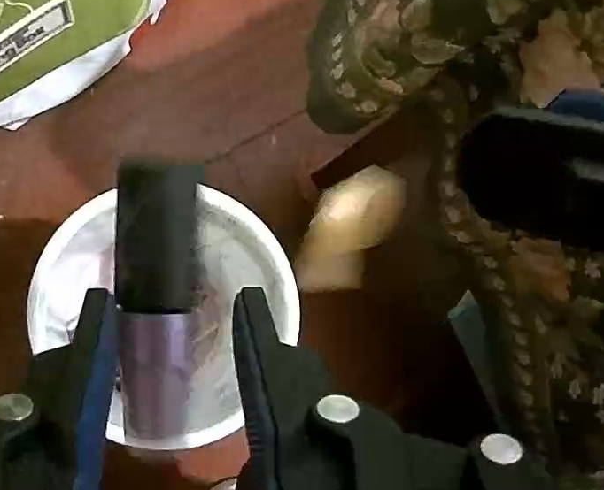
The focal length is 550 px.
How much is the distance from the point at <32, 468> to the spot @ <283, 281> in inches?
Approximately 12.7 inches
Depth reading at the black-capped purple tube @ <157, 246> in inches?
Approximately 4.5 inches
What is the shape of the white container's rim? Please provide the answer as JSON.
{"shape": "round"}
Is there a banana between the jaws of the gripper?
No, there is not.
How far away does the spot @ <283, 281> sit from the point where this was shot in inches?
Approximately 15.3 inches
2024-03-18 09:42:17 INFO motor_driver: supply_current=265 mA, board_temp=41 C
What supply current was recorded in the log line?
265 mA
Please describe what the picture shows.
A dark gripper is positioned around a tube-like object above a round white container on a reddish-brown surface, with floral-patterned fabric to the right and a green and white item at the upper left.
